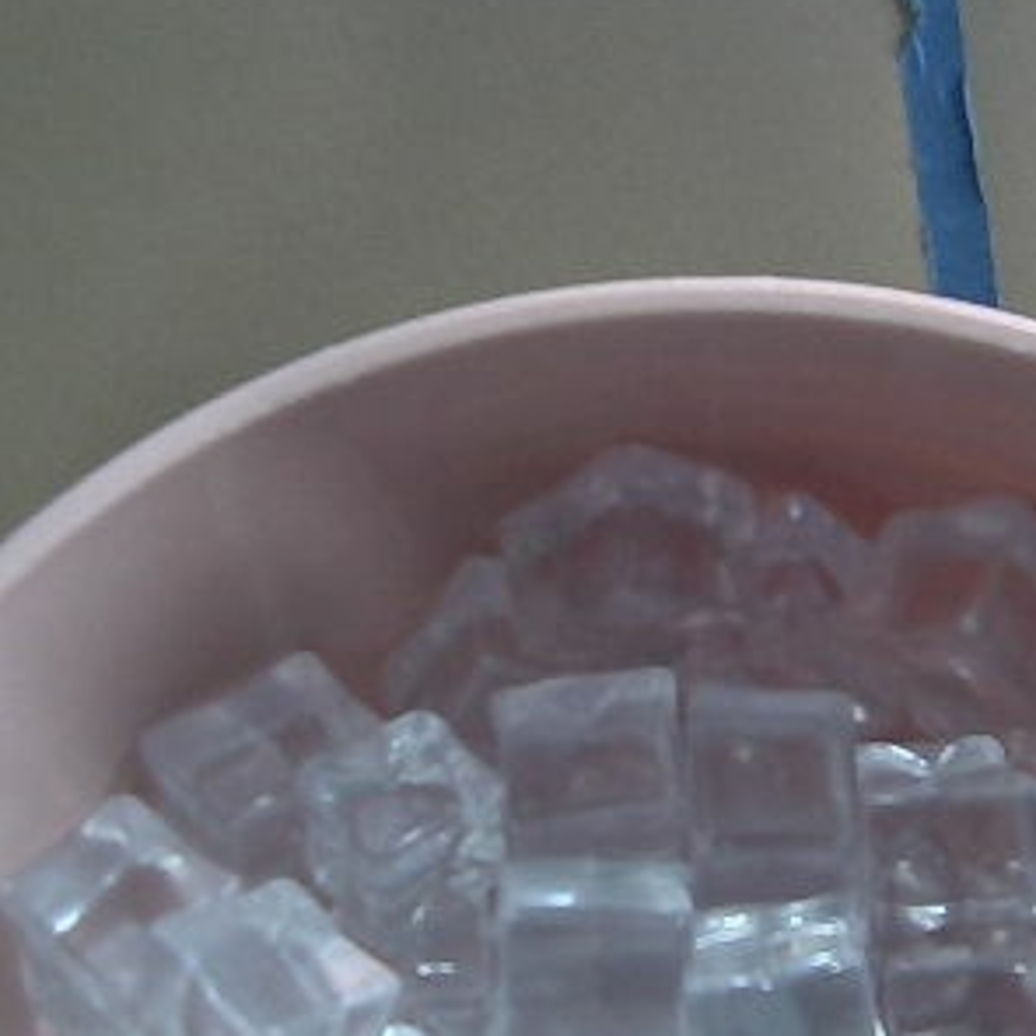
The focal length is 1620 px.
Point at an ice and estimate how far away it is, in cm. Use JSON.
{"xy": [222, 764], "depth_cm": 19.8}
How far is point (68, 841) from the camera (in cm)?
19.3
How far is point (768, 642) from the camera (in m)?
0.199
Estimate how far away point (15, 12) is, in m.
0.254
